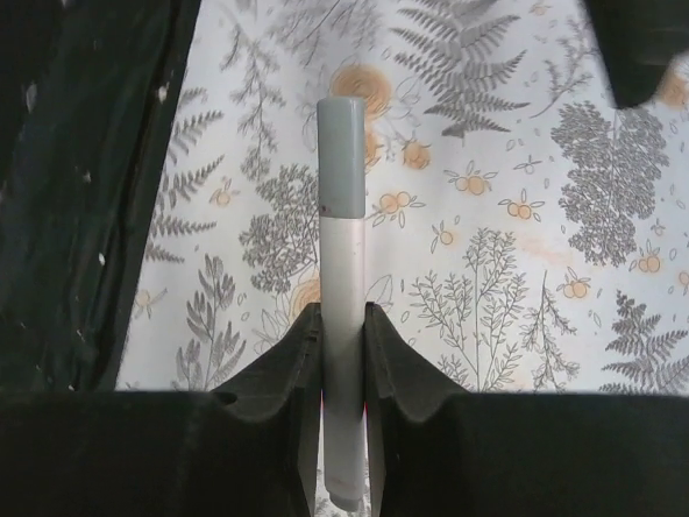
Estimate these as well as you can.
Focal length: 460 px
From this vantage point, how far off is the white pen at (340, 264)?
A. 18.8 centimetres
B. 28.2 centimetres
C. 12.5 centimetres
C. 12.5 centimetres
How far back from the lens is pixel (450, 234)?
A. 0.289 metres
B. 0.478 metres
A. 0.289 metres
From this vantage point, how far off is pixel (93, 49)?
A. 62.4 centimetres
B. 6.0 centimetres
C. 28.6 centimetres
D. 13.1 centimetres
C. 28.6 centimetres
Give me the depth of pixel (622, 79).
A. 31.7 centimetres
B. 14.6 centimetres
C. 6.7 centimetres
B. 14.6 centimetres
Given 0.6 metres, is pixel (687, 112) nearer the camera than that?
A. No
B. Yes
B. Yes
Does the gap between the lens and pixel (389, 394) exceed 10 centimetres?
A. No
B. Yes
A. No
